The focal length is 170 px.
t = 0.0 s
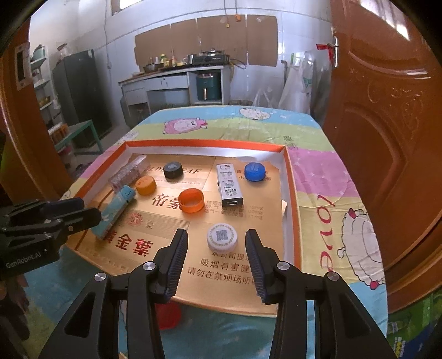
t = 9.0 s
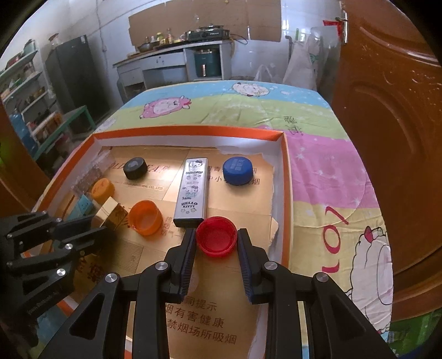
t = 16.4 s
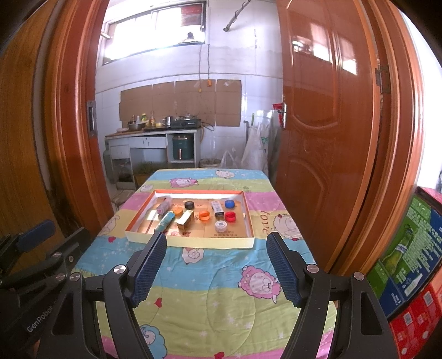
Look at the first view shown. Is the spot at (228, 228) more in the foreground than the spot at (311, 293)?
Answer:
No
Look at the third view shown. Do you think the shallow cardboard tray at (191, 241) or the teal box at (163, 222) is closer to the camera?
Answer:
shallow cardboard tray
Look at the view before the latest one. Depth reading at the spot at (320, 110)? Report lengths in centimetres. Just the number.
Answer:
27.4
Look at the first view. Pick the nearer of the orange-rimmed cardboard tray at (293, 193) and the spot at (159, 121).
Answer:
orange-rimmed cardboard tray at (293, 193)
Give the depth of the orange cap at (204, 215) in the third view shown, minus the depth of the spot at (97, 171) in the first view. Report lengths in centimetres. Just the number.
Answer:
22.3
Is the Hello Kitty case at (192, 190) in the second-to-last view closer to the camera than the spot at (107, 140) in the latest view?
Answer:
Yes
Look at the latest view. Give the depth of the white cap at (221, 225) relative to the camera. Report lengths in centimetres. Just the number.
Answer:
41.3
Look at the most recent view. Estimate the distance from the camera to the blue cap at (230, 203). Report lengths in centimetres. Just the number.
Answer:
50.8
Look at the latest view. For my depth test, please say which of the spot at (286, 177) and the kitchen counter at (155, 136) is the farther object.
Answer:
kitchen counter at (155, 136)
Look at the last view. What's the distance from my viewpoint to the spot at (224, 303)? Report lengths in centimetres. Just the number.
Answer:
23.7
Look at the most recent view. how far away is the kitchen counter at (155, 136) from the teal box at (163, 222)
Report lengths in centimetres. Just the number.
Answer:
161.8
